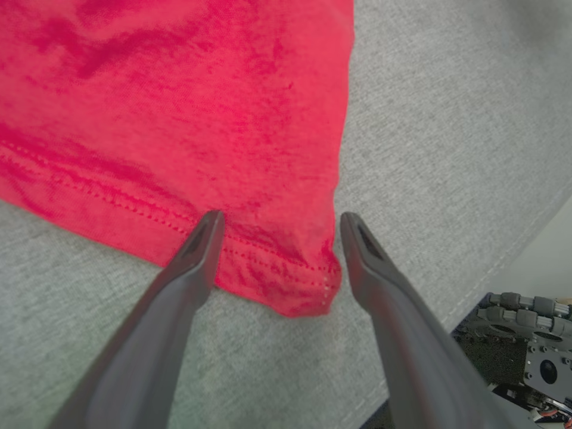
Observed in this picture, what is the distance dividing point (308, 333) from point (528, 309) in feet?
1.16

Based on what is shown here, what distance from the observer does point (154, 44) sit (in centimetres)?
9.5

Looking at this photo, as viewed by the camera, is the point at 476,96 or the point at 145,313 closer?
the point at 145,313

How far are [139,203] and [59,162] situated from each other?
2.7 centimetres

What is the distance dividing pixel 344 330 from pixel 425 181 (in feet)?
0.24

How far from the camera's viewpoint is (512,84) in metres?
0.16

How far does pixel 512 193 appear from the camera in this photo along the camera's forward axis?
0.491 ft

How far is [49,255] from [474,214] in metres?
0.17

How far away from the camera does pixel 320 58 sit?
0.349ft

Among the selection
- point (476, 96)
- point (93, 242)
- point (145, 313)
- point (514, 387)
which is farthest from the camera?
point (514, 387)

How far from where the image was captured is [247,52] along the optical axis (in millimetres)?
108

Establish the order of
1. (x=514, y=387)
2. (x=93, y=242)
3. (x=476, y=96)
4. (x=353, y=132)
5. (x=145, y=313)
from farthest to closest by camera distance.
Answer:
1. (x=514, y=387)
2. (x=476, y=96)
3. (x=353, y=132)
4. (x=93, y=242)
5. (x=145, y=313)

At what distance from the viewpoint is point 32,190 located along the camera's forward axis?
8.1cm

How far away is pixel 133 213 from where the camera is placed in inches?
3.53

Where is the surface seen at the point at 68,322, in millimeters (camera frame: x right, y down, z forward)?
(-63, 31, 80)

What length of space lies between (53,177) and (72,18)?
5.1 cm

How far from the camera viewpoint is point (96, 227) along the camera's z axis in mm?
86

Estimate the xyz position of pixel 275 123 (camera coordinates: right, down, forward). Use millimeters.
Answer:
(-4, -34, 105)

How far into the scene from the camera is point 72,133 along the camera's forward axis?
0.278ft

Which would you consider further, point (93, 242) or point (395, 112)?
point (395, 112)

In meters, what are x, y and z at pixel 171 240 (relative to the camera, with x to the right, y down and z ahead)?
(-0.036, 0.008, 0.091)

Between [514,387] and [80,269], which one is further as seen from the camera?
[514,387]

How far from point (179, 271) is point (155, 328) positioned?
0.02m
